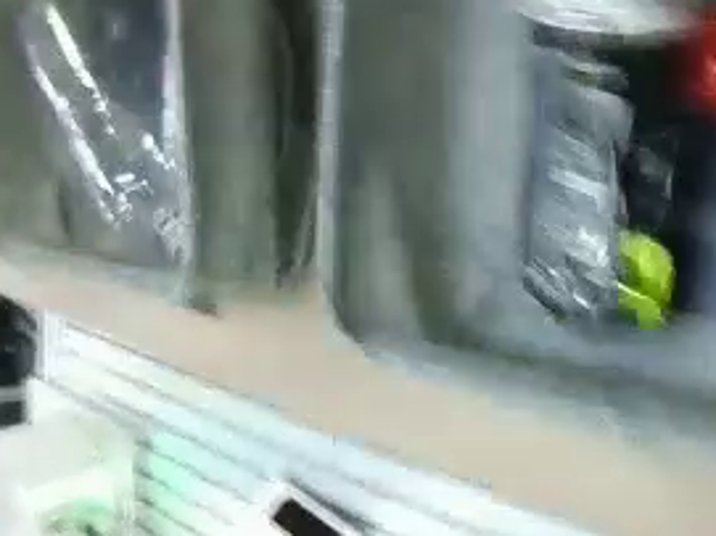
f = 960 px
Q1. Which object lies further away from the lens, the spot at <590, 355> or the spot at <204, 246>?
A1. the spot at <204, 246>

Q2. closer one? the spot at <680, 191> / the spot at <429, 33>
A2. the spot at <680, 191>

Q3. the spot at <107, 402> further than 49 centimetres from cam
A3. yes

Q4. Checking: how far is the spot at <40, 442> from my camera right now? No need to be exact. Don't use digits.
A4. ninety-seven centimetres

